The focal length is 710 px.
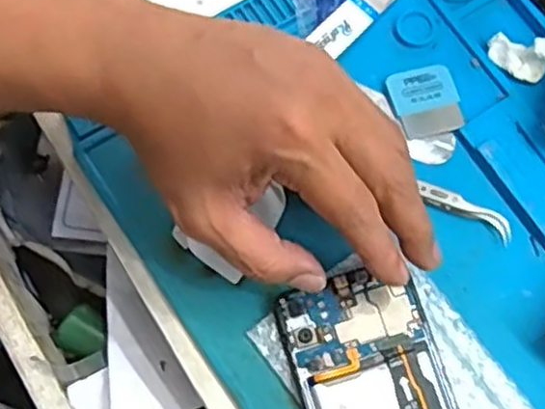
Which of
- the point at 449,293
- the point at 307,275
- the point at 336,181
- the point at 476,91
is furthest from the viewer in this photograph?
the point at 476,91

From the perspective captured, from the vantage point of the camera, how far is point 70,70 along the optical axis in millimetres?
307

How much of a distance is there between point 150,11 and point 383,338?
0.189 meters

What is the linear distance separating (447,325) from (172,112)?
17.6 cm

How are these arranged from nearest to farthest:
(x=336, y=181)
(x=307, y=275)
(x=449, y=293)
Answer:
(x=336, y=181) < (x=307, y=275) < (x=449, y=293)

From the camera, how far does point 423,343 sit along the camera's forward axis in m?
0.351

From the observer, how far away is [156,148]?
309 millimetres

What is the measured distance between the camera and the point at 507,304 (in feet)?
1.217

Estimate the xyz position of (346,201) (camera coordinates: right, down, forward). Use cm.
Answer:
(3.2, -0.1, 29.9)

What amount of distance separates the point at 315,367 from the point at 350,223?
0.086m

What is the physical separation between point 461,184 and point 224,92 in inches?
6.51

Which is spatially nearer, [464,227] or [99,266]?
[464,227]

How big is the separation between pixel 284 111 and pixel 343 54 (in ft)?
0.480

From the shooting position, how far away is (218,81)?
30.0 centimetres

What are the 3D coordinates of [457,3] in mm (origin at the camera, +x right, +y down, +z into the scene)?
(113, -121, 435)

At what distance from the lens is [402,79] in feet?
1.355

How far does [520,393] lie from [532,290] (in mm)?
58

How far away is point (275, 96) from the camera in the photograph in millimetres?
288

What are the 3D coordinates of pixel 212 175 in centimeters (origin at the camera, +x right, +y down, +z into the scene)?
(-2.4, -1.2, 30.1)

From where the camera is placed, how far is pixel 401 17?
429 mm

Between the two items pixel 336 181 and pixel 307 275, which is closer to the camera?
pixel 336 181

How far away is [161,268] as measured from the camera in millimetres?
379
